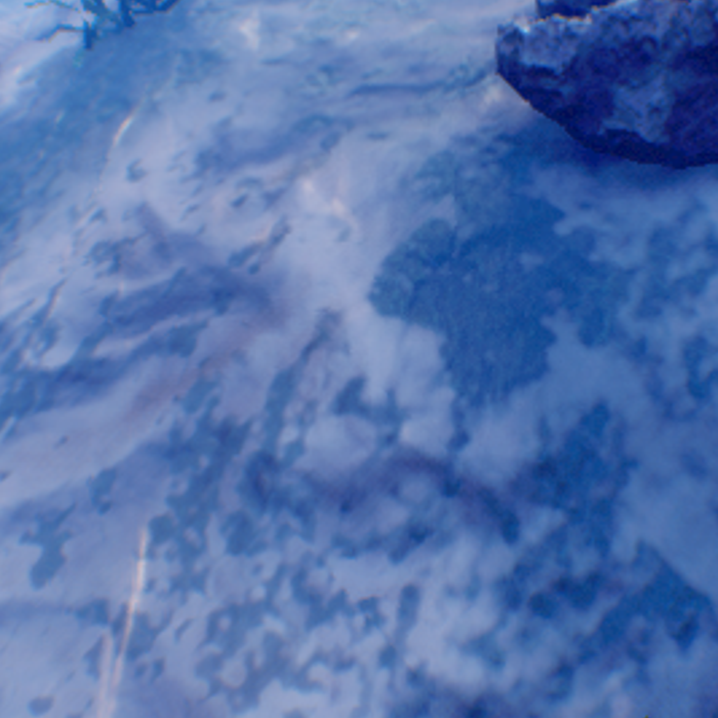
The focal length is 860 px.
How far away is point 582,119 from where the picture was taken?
4797 mm

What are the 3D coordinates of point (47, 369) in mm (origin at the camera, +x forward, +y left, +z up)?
(5539, 1898, -38)

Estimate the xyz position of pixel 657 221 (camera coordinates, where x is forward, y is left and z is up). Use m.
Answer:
(4.63, -1.68, 0.77)

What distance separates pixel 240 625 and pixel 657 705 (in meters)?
2.03

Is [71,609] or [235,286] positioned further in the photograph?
[235,286]

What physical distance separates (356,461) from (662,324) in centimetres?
177

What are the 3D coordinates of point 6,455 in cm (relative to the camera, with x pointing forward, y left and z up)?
(537, 205, -54)

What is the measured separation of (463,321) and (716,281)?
4.57 ft

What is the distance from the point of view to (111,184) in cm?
615

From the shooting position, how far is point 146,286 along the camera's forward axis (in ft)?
18.1

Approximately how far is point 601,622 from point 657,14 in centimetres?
319

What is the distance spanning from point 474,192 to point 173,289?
1943 mm

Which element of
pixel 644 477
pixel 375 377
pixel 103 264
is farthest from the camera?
pixel 103 264

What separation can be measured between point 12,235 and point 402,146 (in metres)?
3.03

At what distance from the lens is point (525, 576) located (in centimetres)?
423

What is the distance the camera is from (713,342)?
4.41 metres

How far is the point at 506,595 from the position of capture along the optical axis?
166 inches

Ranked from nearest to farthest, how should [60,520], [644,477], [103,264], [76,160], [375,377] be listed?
[644,477], [375,377], [60,520], [103,264], [76,160]

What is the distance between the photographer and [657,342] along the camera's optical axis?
4.41 m

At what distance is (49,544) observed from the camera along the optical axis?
5.01 m

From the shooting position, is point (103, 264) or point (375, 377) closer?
point (375, 377)

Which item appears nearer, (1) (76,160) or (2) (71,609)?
(2) (71,609)

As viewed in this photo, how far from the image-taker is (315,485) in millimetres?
4616
